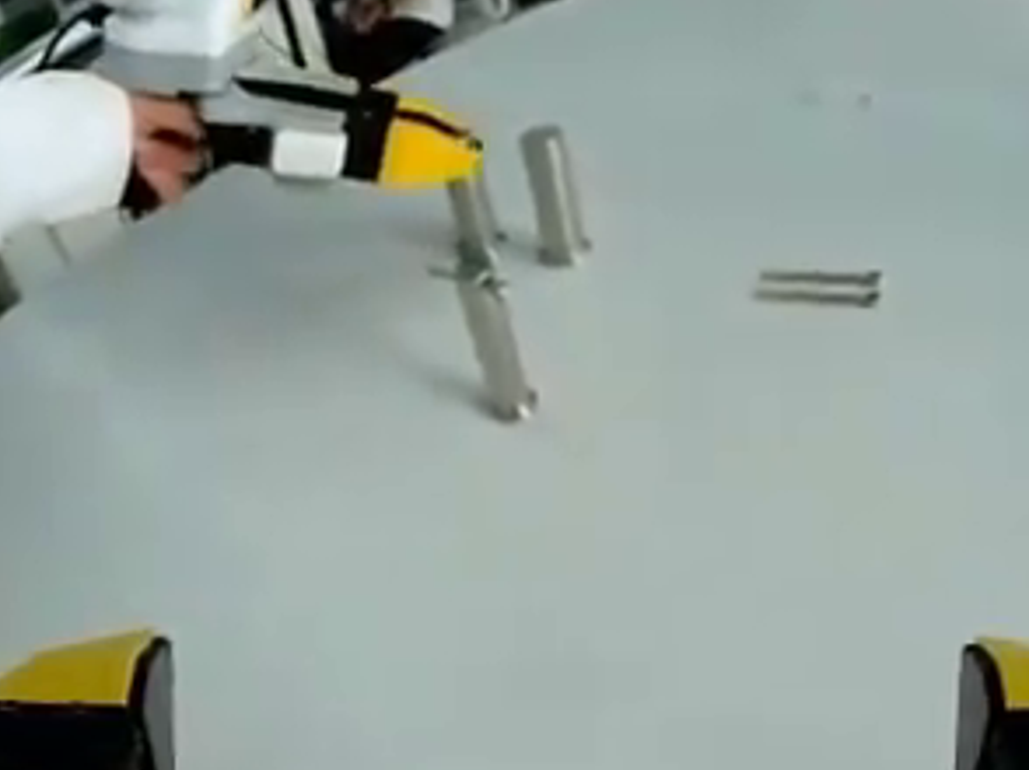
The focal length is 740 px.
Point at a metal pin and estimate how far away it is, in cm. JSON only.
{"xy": [565, 239], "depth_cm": 34.9}
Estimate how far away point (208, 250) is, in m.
0.47
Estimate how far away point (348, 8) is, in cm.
218.6
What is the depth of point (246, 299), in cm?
39.9
